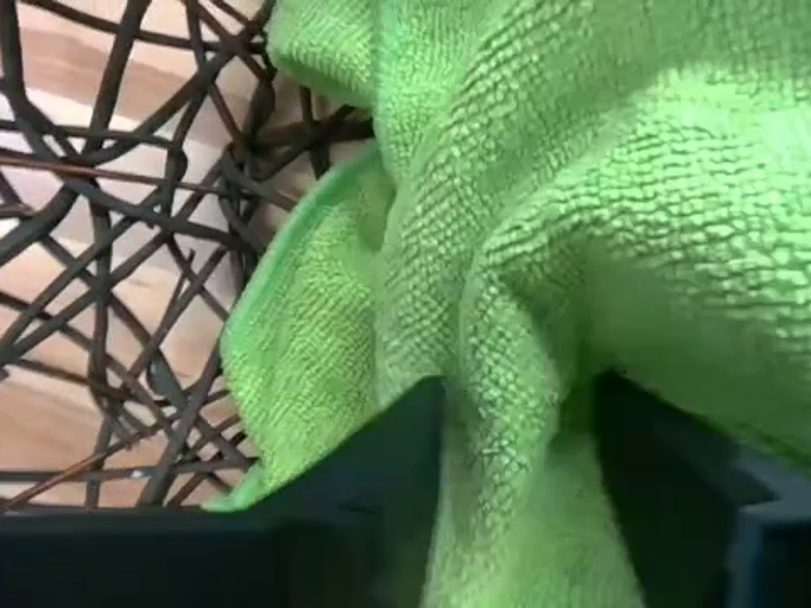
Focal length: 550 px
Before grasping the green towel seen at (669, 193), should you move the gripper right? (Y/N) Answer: Y
